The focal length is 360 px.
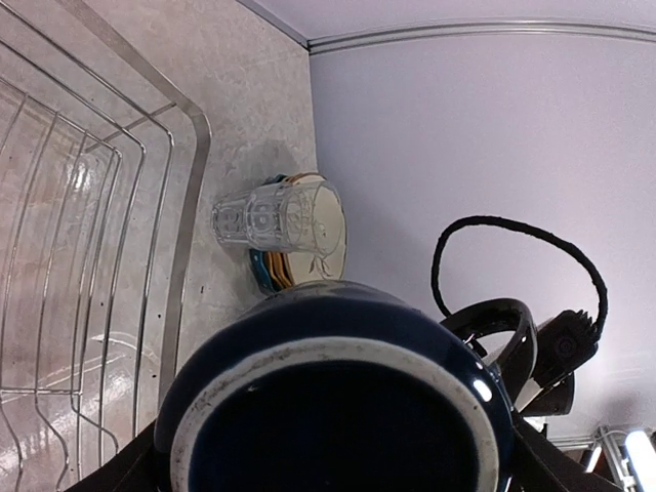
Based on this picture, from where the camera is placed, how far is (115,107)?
273 millimetres

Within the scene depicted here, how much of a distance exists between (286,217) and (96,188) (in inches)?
7.73

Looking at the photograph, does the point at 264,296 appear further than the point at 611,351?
No

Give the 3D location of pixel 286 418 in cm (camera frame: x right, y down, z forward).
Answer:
(-0.9, 3.5, 6.9)

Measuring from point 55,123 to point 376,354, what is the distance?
11.63 inches

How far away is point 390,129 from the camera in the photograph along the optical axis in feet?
2.46

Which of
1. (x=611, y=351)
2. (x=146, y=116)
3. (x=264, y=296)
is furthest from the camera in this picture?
(x=611, y=351)

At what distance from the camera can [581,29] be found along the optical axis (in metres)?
0.54

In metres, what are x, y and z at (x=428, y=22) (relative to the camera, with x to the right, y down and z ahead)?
(0.209, -0.471, 0.639)

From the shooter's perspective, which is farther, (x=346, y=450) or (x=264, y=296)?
(x=264, y=296)

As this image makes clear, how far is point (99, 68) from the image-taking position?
25.0 centimetres

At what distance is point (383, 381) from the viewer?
2.69 inches

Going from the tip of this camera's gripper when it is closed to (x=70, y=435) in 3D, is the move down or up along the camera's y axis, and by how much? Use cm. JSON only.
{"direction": "down", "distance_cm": 10.3}

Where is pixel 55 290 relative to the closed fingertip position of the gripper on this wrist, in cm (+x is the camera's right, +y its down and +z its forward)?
(-21.1, -1.7, 12.8)

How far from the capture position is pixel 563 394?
238 mm

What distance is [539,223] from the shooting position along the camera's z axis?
2.216 ft

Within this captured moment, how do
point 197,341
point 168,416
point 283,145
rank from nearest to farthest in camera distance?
point 168,416 → point 197,341 → point 283,145

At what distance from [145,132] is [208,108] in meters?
0.11

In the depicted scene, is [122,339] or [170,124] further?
[170,124]

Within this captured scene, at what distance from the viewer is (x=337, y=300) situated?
0.216 ft

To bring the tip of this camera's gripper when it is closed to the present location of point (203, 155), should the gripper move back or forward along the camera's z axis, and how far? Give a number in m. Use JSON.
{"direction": "forward", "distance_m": 0.144}

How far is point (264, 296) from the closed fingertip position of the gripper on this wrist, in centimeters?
45.2

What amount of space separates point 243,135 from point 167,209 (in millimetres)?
183

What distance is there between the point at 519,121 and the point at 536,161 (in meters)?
0.09

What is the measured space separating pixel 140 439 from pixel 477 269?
2.491 ft

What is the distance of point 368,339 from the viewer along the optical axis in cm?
6.3

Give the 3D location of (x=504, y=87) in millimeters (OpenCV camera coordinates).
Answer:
(369, -335, 650)
